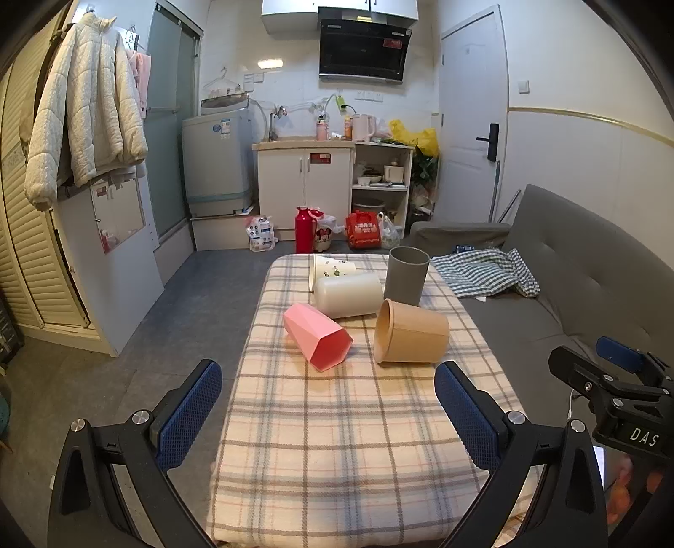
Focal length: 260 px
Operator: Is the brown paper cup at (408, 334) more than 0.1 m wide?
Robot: No
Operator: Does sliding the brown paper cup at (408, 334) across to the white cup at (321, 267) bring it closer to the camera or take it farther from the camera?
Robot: Farther
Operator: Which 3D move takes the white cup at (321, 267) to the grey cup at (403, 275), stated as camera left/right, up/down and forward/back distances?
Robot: 0.137 m to the right; 0.016 m down; 0.061 m back
